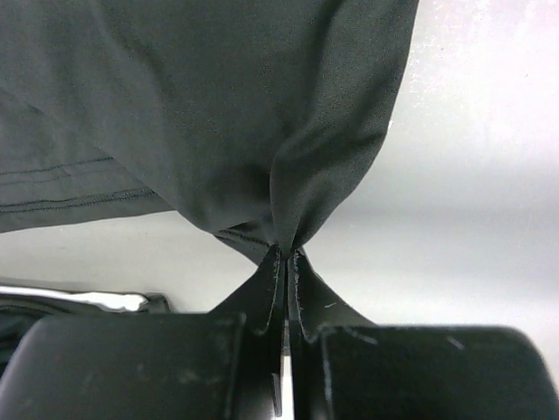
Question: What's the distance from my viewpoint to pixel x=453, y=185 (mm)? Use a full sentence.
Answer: The z-distance from the camera to pixel x=453, y=185 is 181 mm.

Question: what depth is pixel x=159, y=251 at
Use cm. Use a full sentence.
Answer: The camera is separated from pixel x=159, y=251 by 25.2 cm.

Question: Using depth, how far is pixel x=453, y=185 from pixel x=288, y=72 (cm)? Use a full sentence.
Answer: From pixel x=453, y=185 to pixel x=288, y=72 it is 10.6 cm.

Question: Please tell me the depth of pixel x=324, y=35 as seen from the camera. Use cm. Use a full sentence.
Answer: The estimated depth of pixel x=324, y=35 from the camera is 12.6 cm.

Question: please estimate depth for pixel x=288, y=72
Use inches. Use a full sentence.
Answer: Measured from the camera, pixel x=288, y=72 is 5.4 in away.

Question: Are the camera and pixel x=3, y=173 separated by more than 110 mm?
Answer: Yes

